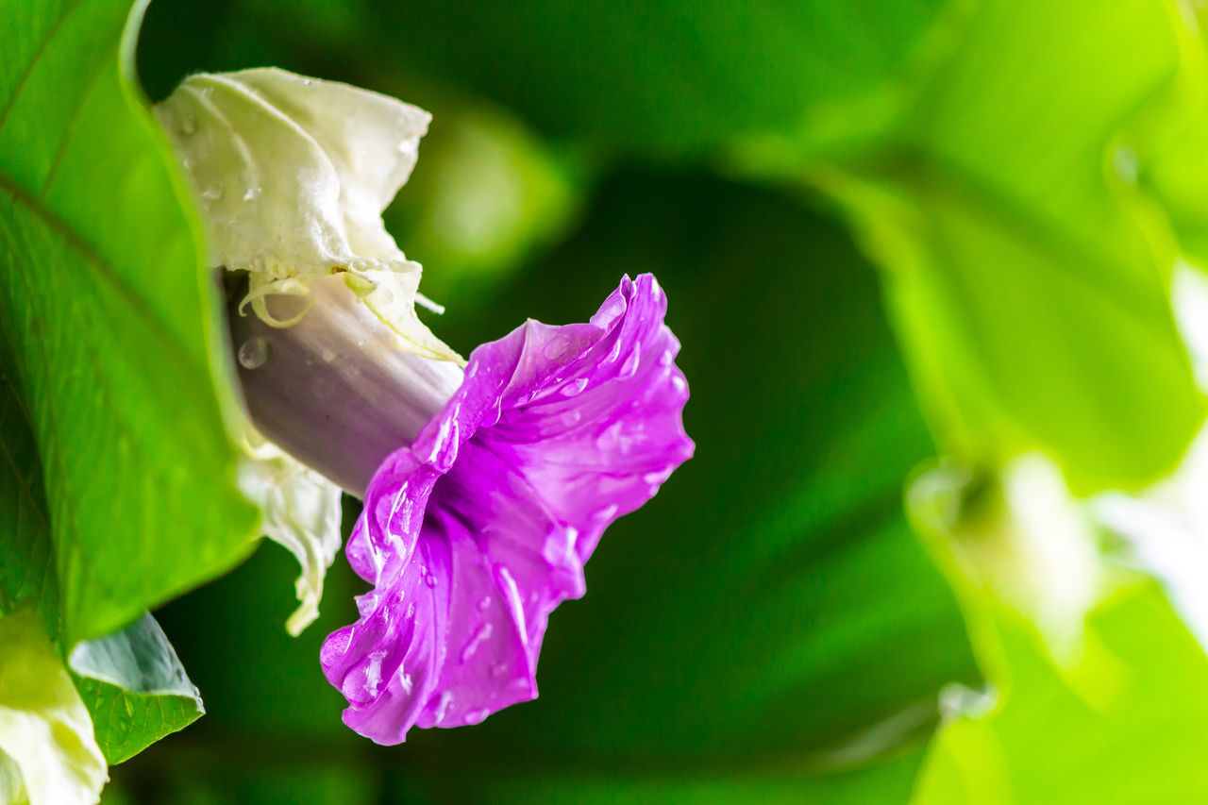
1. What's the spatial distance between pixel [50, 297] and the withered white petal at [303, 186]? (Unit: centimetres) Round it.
Looks like 3 cm.
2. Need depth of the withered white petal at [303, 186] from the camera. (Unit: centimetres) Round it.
The depth is 17 cm.
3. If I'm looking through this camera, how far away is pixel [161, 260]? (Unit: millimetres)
Depth: 139 mm.
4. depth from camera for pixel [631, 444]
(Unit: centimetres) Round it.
Roughly 21 cm.
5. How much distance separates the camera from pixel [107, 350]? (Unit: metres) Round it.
Around 0.15 m.
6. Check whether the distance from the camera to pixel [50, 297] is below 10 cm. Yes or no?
no
